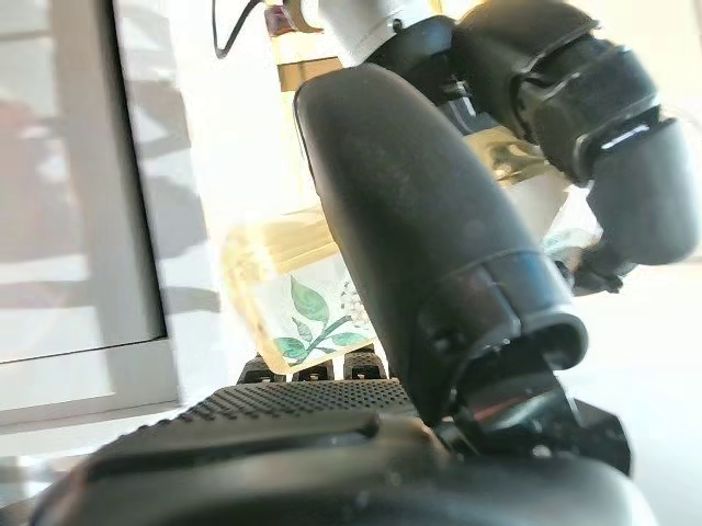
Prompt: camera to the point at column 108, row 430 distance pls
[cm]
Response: 27.3

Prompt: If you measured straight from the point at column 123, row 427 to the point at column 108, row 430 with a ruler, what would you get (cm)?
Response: 1.4

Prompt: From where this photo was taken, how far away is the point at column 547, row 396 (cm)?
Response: 5.2

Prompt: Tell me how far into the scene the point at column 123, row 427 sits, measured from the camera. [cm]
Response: 27.2

